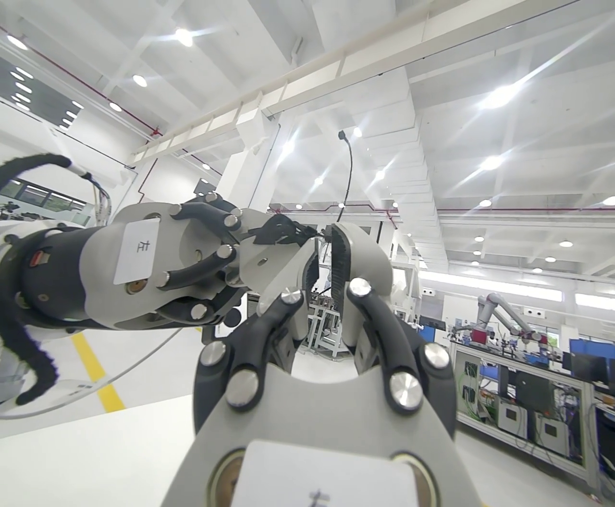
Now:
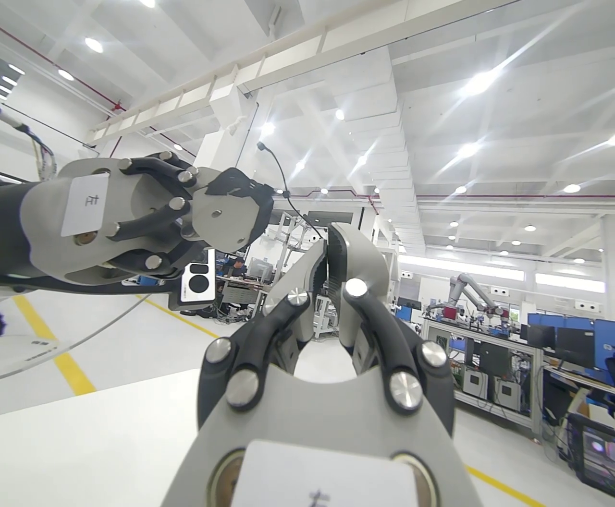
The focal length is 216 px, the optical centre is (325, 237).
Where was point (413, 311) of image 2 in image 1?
[437, 331]
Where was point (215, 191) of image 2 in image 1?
[263, 240]
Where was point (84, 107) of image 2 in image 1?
[127, 133]
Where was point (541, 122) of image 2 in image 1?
[571, 133]
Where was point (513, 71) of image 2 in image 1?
[538, 83]
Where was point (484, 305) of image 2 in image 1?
[518, 329]
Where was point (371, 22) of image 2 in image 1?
[388, 46]
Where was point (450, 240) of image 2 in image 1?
[475, 256]
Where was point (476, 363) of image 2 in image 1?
[512, 395]
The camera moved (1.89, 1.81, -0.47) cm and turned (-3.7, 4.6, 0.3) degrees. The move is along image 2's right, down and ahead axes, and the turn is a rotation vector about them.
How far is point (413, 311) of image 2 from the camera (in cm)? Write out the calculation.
Match in image 1: (437, 331)
Lens distortion: small
Corrected for the turn = (437, 331) rotated by (3.7, -4.6, -0.3) degrees = (414, 311)
Shift in x = 414 - 413 = 1 px, too small to triangulate
Estimated depth ≈ 669.7 cm
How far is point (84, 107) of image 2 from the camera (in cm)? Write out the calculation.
Match in image 1: (127, 133)
Lens distortion: small
Corrected for the turn = (127, 133) rotated by (3.7, -4.6, -0.3) degrees = (84, 107)
Shift in x = 84 - 84 = 0 px, too small to triangulate
Estimated depth ≈ 567.2 cm
